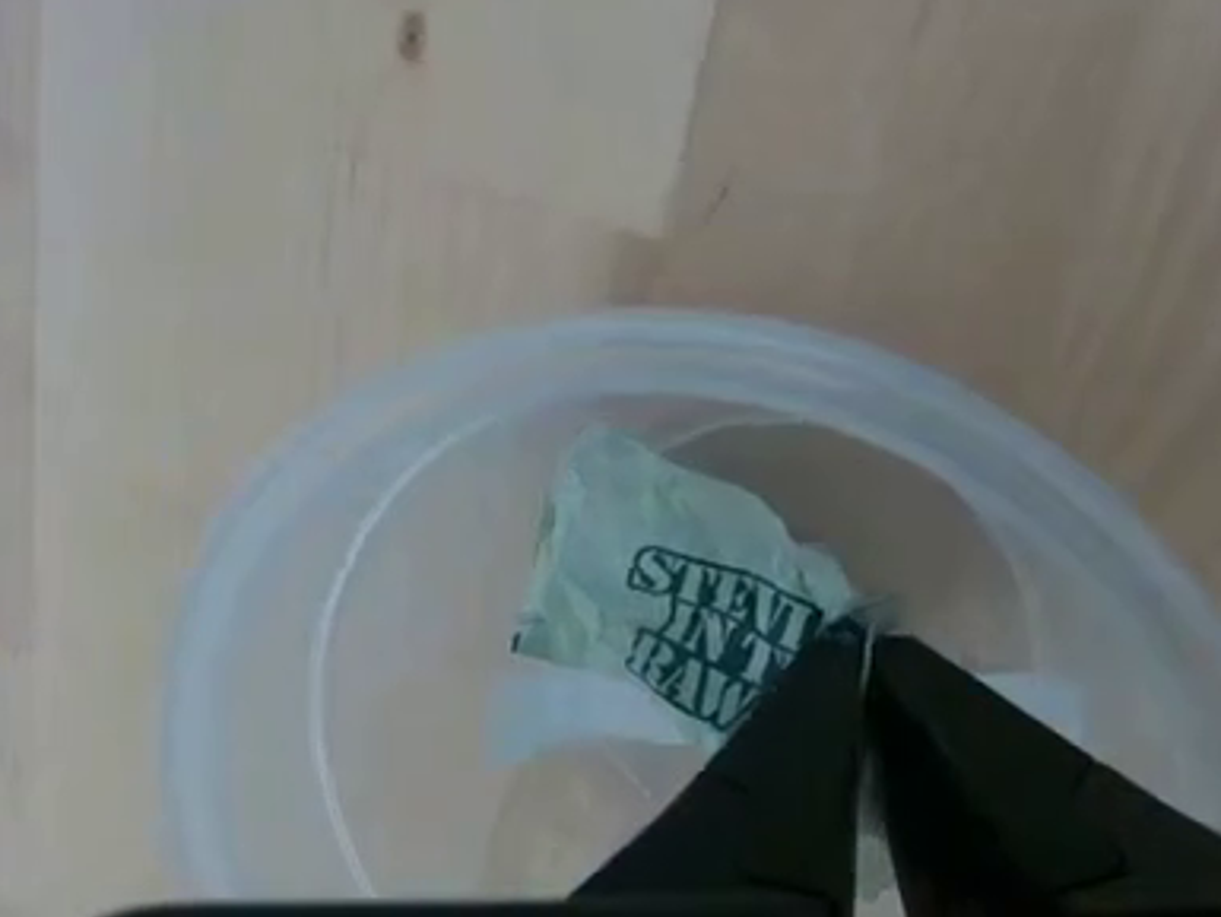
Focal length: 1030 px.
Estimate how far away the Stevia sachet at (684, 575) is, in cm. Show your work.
Physical size ≈ 2.8 cm
Edge pixels: (634, 676), (731, 484)
Size in pixels = √((731 - 634)² + (676 - 484)²) = 215 px
Distance from the camera = focal length · physical size / size in pixels = 1030 · 2.8 / 215 = 13.4 cm
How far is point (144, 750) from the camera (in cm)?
17.6
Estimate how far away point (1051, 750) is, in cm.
7.7
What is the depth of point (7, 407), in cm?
16.0
